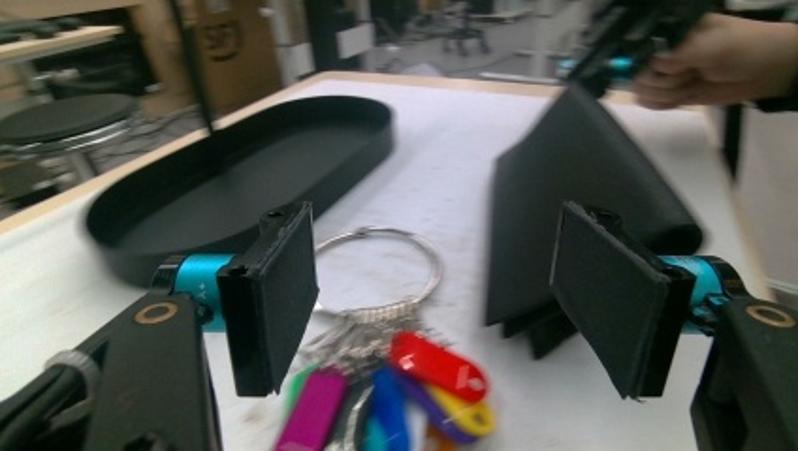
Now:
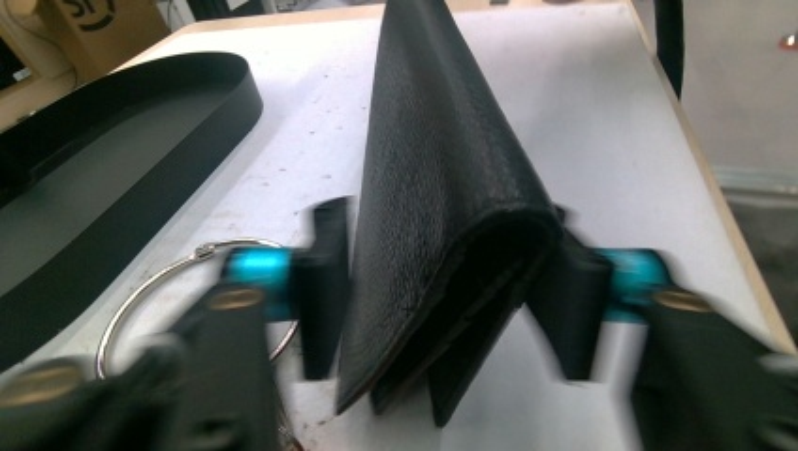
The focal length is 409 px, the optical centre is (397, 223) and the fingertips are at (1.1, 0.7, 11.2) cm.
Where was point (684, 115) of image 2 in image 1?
[737, 200]
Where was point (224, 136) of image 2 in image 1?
[373, 159]
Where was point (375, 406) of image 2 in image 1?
[505, 333]
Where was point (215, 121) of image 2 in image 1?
[369, 147]
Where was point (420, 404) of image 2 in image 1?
[522, 345]
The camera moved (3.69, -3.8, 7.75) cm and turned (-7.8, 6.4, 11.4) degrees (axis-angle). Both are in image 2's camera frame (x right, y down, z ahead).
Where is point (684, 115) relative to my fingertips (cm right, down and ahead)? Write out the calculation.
In image 1: (737, 200)
Lens distortion: small, but there's too little parallax to triangulate reliably
Estimated depth ≈ 23.2 cm
Right of the camera ≈ 16.5 cm
Down from the camera ≈ -6.2 cm
Offset = (right, down, depth) − fingertips = (16.5, -6.2, 23.2) − (1.1, 0.7, 11.2) = (15.4, -6.9, 12.0) cm
If I closed now, would that point be between the fingertips? no
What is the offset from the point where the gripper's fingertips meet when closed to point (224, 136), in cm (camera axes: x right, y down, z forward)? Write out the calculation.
In image 1: (373, 159)
Lens distortion: small
Without the rotation = (373, 159) rotated by (7.8, -6.4, -11.4) degrees = (307, 110)
Parallax in x = 307 − 224 = 83 px
Pixels from centre = 307 − 397 = -90 px
Depth = (focal length × move right − pixels from centre × move ahead) / parallax = (409 × 3.69 − (-90) × 7.75) / 83 = (1509.21 − (-697.5)) / 83 = 2206.71 / 83 = 26.6 cm
Right of the camera = (x − centre x) × depth / focal length = (224 − 397) × 26.6 / 409 = -11.3 cm
Down from the camera = (y − centre y) × depth / focal length = (136 − 223) × 26.6 / 409 = -5.7 cm
Offset = (right, down, depth) − fingertips = (-11.3, -5.7, 26.6) − (1.1, 0.7, 11.2) = (-12.4, -6.4, 15.4) cm
If I closed now, would that point be between the fingertips? no
